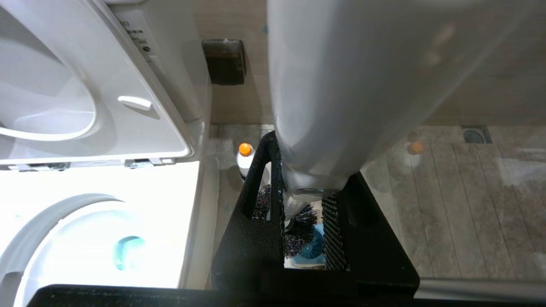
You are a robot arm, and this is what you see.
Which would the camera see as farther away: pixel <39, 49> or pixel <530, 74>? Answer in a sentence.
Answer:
Of the two, pixel <39, 49> and pixel <530, 74>, the farther is pixel <530, 74>.
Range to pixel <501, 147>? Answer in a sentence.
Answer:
In camera coordinates, pixel <501, 147> has a depth of 98.3 cm.
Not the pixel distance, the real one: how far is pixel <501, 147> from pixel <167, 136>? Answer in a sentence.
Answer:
distance from pixel <501, 147> to pixel <167, 136> is roughly 113.0 cm
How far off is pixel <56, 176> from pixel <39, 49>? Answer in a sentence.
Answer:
The direct distance between pixel <39, 49> and pixel <56, 176> works out to 30.7 cm.
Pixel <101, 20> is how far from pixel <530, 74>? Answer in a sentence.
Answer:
The segment joining pixel <530, 74> and pixel <101, 20> has a length of 103.6 cm.
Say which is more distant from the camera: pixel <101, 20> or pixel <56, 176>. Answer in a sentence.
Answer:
Checking pixel <101, 20> against pixel <56, 176>, the farther from the camera turns out to be pixel <56, 176>.
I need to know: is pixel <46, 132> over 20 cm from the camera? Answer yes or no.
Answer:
yes
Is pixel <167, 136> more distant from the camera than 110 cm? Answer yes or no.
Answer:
no
